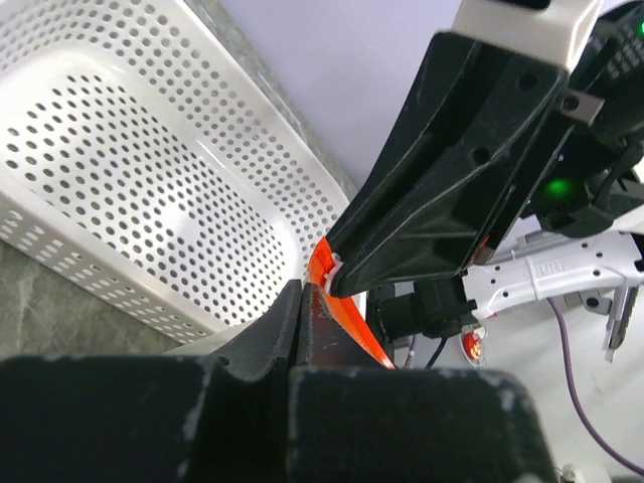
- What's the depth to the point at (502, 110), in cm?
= 15.7
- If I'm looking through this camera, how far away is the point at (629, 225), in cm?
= 30.8
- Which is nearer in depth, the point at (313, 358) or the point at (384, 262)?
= point at (313, 358)
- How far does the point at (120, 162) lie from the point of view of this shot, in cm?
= 31.7
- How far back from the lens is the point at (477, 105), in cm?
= 17.5
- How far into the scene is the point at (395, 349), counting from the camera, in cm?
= 62.3
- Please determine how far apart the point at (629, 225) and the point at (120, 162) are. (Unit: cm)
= 41.0
